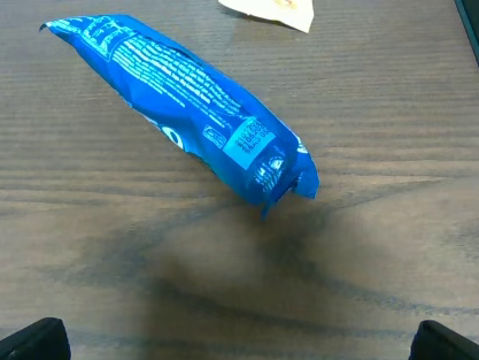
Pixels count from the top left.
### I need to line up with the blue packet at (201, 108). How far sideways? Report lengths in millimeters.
left 17 millimeters

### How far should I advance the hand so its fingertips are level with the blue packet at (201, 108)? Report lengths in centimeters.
approximately 12.3 centimeters

